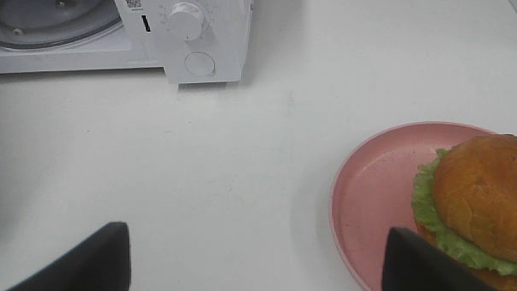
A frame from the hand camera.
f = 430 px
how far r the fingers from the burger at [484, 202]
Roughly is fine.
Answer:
Around 0.23 m.
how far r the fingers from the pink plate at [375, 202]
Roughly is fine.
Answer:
Around 0.29 m.
